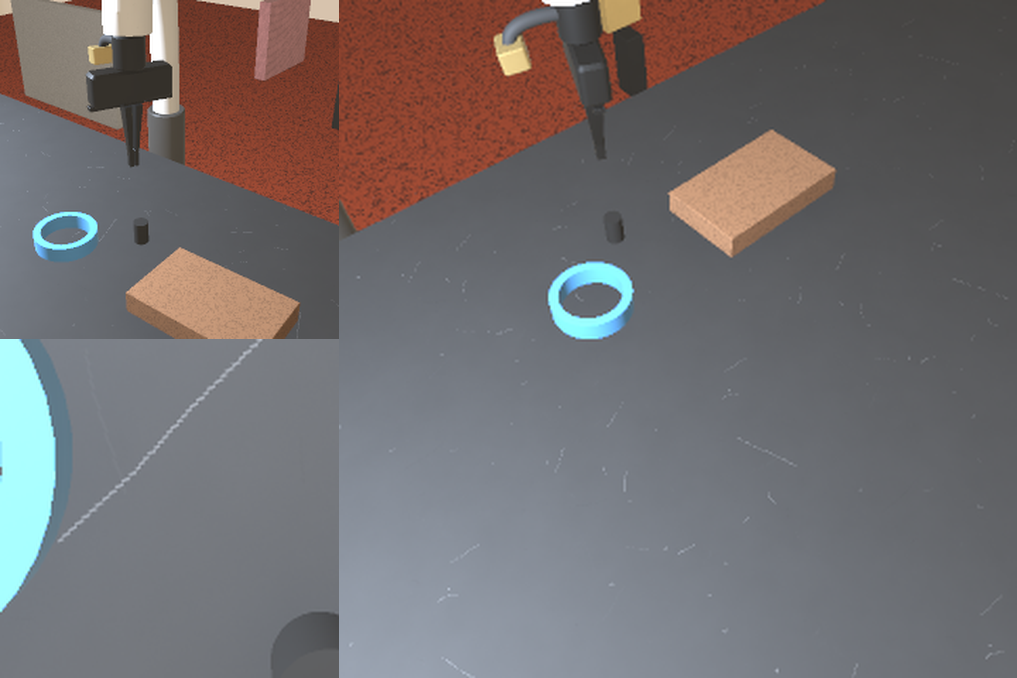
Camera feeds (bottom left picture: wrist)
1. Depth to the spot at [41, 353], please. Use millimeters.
about 260 millimeters
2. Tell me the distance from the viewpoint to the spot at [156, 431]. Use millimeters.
about 268 millimeters
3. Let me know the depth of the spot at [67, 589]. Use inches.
about 10.8 inches
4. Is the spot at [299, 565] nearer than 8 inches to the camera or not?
nope
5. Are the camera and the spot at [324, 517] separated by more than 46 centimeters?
nope
